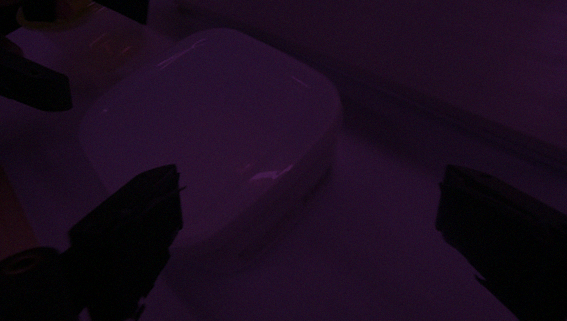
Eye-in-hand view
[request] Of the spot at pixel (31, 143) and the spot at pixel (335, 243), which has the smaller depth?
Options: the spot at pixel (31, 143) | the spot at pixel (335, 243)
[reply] the spot at pixel (335, 243)
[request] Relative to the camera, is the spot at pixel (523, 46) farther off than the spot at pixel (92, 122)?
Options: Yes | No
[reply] Yes
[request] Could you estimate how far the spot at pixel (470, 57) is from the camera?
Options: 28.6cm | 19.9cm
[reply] 19.9cm
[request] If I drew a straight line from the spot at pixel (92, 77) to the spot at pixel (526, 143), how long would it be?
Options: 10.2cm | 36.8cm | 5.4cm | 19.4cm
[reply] 36.8cm
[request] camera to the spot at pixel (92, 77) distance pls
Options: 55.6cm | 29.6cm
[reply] 29.6cm
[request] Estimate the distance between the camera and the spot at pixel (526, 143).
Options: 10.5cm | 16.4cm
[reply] 16.4cm
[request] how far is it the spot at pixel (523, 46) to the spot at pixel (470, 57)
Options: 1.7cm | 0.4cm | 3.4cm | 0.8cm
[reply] 3.4cm
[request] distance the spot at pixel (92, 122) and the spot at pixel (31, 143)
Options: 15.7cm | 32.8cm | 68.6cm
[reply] 15.7cm
